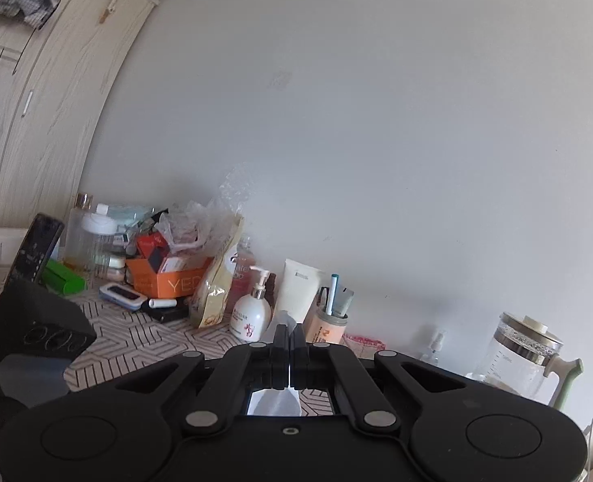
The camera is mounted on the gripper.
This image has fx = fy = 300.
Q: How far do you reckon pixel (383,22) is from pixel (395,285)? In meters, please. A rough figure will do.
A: about 0.66 m
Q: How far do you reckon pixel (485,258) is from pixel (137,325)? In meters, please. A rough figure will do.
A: about 0.68 m
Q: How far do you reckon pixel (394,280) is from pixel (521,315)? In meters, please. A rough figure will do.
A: about 0.30 m
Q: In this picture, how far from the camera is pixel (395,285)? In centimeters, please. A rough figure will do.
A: about 59 cm
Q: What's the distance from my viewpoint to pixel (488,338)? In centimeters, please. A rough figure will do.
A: about 51 cm
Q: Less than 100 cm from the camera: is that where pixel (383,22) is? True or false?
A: true
